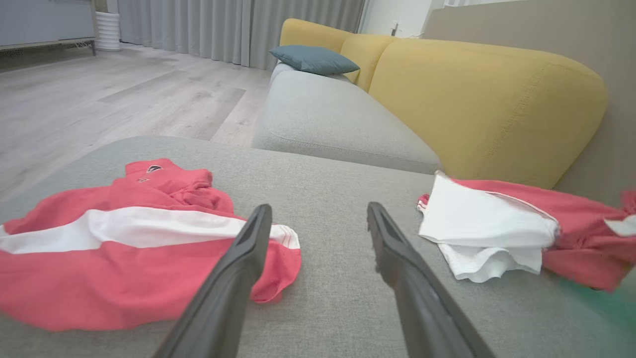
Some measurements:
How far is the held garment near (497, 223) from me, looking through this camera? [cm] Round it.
27 cm from the camera.
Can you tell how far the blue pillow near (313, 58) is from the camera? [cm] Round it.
It's roughly 156 cm from the lens.
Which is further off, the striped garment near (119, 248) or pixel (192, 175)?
The more distant is pixel (192, 175).
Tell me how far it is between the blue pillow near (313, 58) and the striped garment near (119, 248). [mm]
It's about 1663 mm.
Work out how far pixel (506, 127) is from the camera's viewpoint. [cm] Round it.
Roughly 60 cm from the viewpoint.
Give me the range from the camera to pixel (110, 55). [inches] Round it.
90 in, roughly.
